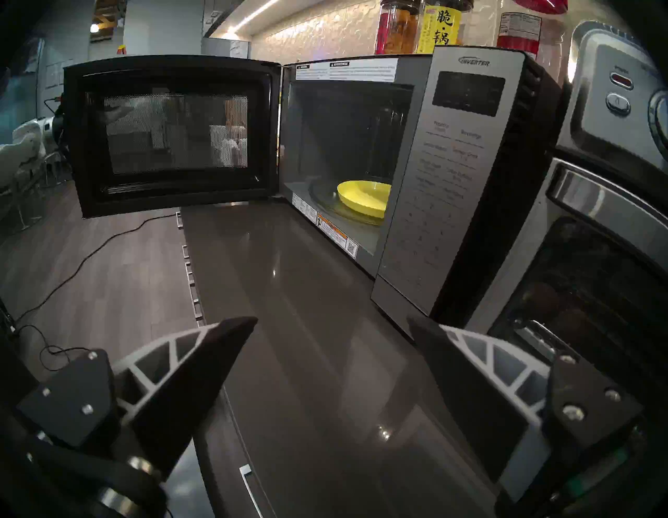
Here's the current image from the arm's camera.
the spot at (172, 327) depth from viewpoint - 125.4 cm
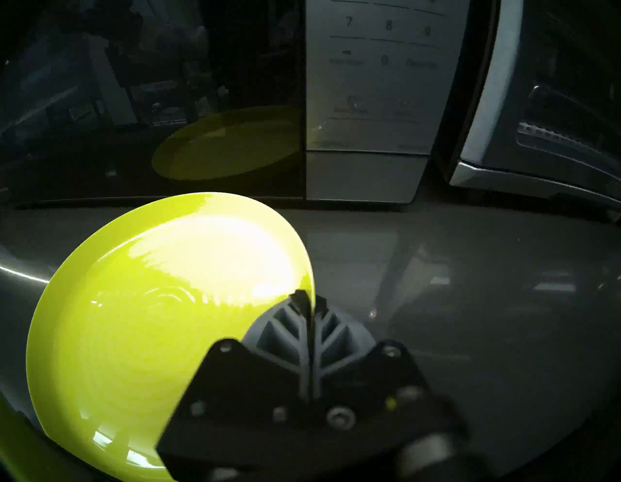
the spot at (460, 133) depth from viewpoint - 15.5 cm
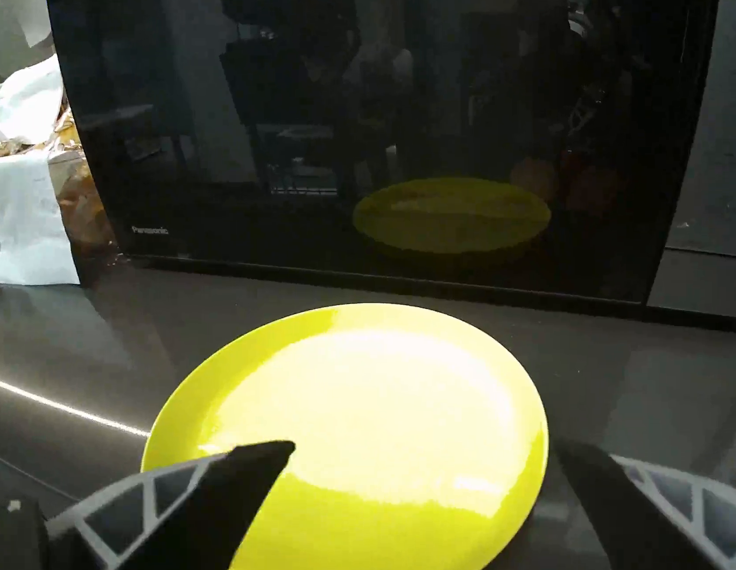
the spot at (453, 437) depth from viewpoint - 19.8 cm
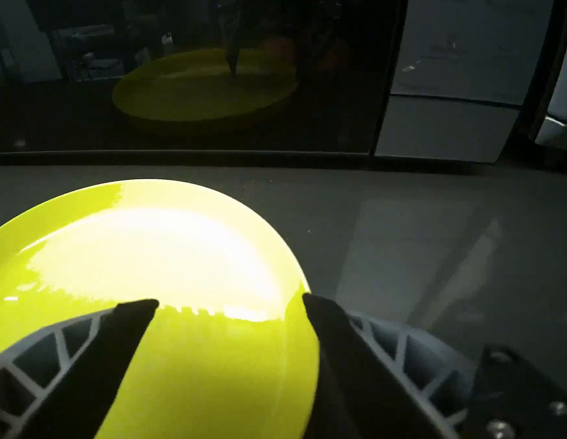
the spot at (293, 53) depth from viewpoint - 16.6 cm
